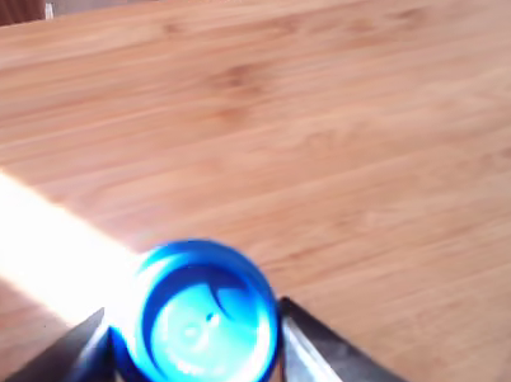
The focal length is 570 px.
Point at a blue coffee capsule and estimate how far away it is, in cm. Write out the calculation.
Pixel: (195, 328)
Opposite edges: (112, 329), (277, 329)
Size in the image = 277 − 112 = 165 px
Actual size ≈ 3.3 cm
Depth = focal length × actual size ÷ size in the image = 570 × 3.3 ÷ 165 = 11.4 cm
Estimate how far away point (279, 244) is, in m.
0.17
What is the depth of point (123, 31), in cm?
18.1
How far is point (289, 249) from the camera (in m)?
0.17
